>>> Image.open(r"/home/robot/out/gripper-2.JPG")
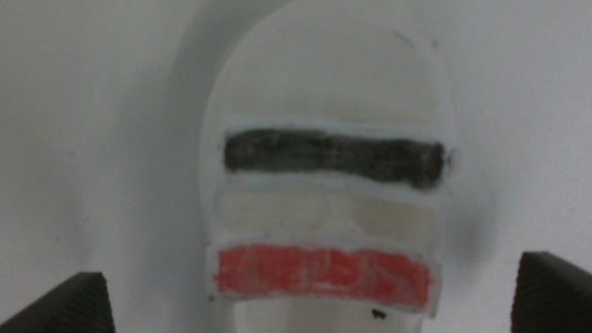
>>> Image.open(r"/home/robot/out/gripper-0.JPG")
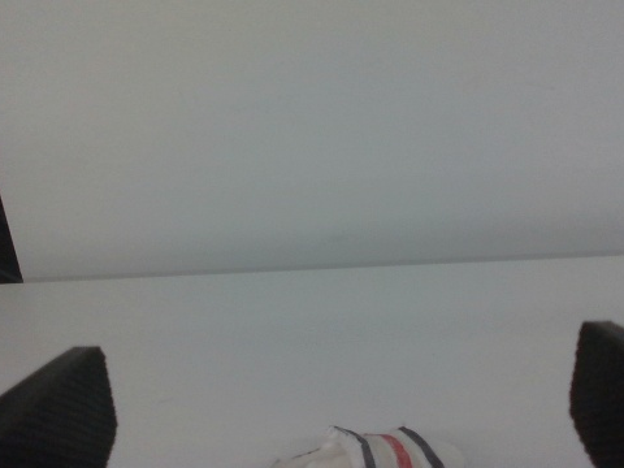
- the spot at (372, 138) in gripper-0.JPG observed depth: 0.608 m
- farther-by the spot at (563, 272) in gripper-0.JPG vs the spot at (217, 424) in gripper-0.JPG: 0.188 m
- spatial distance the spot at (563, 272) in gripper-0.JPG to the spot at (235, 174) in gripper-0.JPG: 0.349 m
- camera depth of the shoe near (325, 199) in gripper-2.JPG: 0.094 m
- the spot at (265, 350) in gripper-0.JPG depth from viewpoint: 0.477 m
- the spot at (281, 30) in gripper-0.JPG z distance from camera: 0.563 m
